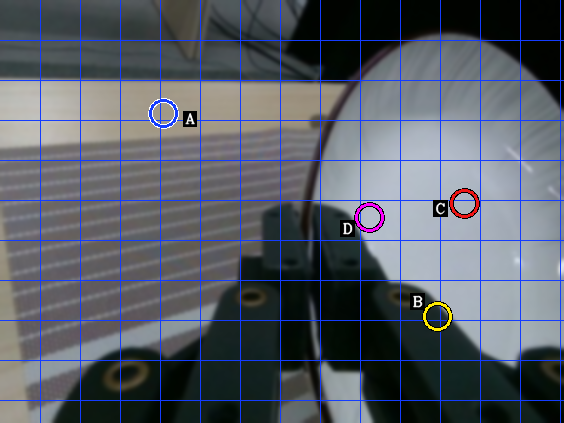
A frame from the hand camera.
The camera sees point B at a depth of 2.5 inches.
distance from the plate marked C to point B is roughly 5.4 inches
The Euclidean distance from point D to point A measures 9.3 inches.
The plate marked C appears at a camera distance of 7.3 inches.
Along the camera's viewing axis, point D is 6.3 inches out.
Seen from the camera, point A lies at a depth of 13.0 inches.
